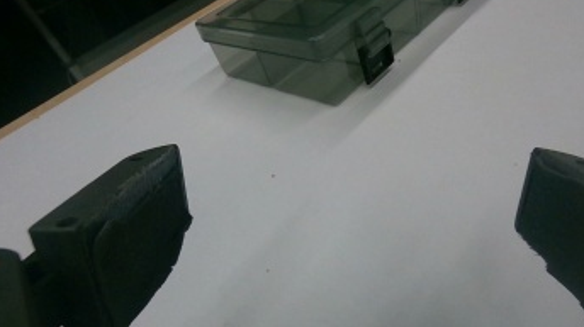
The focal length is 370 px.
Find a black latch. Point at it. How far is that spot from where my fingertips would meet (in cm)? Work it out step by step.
Where the fingertips would meet: at (358, 184), depth ≈ 11.2 cm
Black latch: at (374, 34), depth ≈ 22.0 cm
Ahead = object depth − fingertip depth = 22.0 − 11.2 = 10.8 cm
Right of the fingertips ≈ 1.9 cm
Down from the fingertips ≈ -8.8 cm
Total distance = √(ahead² + right² + down²) = √(10.8² + 1.9² + (-8.8)²) = 14.1 cm
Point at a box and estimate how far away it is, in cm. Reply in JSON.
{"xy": [306, 38], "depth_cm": 20.4}
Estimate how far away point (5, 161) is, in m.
0.30
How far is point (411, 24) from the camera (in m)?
0.26
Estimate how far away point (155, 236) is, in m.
0.08
